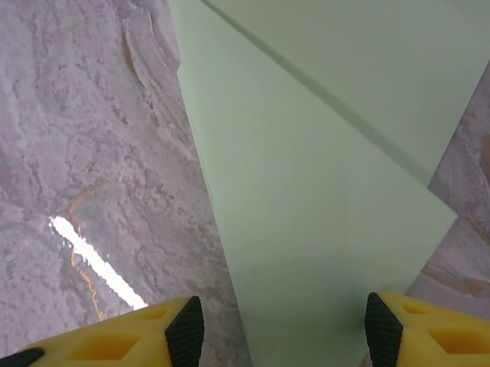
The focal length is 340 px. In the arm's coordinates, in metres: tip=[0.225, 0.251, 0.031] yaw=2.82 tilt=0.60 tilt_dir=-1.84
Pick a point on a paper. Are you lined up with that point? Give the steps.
Paper: at (322, 234)
Going straight down, the gripper lands at: (286, 299)
Offset right in the picture ≈ 0.013 m
Offset up in the picture ≈ 0.021 m
Picture right, in the arm's axes = (cos(yaw), sin(yaw)) = (cos(2.82), sin(2.82)) = (-0.949, 0.316)
Picture up, in the arm's axes = (-sin(yaw), cos(yaw)) = (-0.316, -0.949)
Move = offset right * picture right + offset up * picture up = 0.013 * (-0.949, 0.316) + 0.021 * (-0.316, -0.949) = (-0.019, -0.016) m
Goal = tip + move = (0.225, 0.251) + (-0.019, -0.016) = (0.206, 0.235) m
Length of the move = sqrt((-0.019)^2 + (-0.016)^2) = 0.025 m
Lined up (within 0.02 m)? 0.025 >= 0.02, so no
